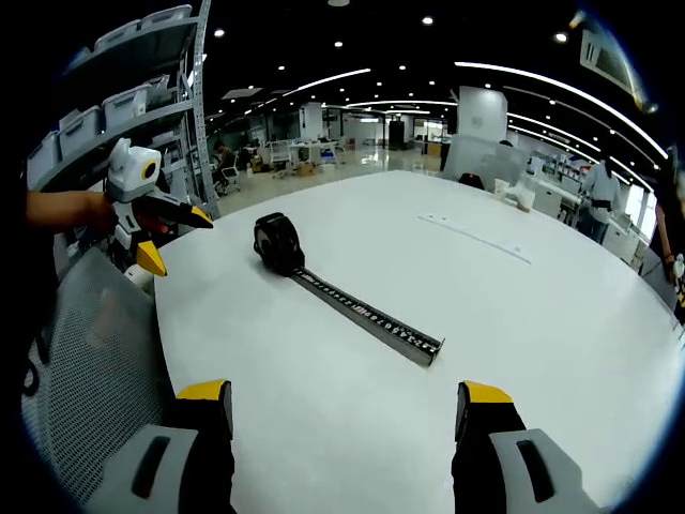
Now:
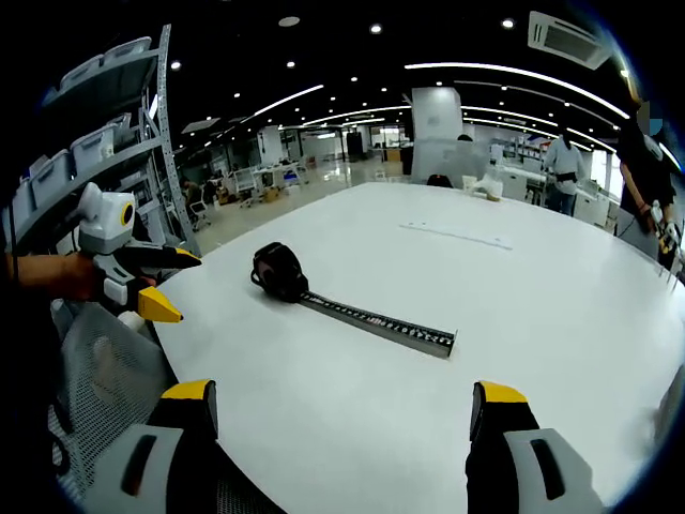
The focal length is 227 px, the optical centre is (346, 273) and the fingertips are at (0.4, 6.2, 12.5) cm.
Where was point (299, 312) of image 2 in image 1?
[289, 287]
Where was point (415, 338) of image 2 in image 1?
[397, 338]
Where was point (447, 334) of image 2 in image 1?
[433, 341]
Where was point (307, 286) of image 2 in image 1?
[303, 262]
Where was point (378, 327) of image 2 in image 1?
[362, 317]
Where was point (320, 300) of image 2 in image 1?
[312, 278]
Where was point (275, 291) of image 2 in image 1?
[270, 262]
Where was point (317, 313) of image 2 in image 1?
[306, 291]
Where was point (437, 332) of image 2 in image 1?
[422, 336]
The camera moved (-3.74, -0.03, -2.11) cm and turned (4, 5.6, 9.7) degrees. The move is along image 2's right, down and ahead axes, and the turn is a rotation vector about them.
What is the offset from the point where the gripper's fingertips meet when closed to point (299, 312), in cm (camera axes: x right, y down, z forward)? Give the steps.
Match in image 1: (289, 287)
Lens distortion: small
With the camera's turn undone = (289, 287) rotated by (-4, -5.6, -9.7) degrees = (269, 315)
Disparity in x = 269 - 299 = -30 px
Pixels from centre = 269 - 346 = -77 px
Depth = (focal length * move right - pixels from centre * move ahead) / disparity = (227 * (-3.74) - (-77) * (-2.11)) / (-30) = (-848.98 - 162.47) / (-30) = -1011.45 / (-30) = 33.7 cm
Right of the camera ≈ -7.3 cm
Down from the camera ≈ 5.9 cm
From the fingertips = (right, down, depth) - fingertips = (-7.3, 5.9, 33.7) - (0.4, 6.2, 12.5) = (-7.7, -0.3, 21.2) cm
Between the fingers? no
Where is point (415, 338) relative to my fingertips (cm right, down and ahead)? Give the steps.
Match in image 1: (397, 338)
Lens distortion: too large to triangulate
Depth by eye ≈ 24.7 cm
Right of the camera ≈ 8.0 cm
Down from the camera ≈ 7.6 cm
From the fingertips = (right, down, depth) - fingertips = (8.0, 7.6, 24.7) - (0.4, 6.2, 12.5) = (7.6, 1.4, 12.2) cm
Between the fingers? no
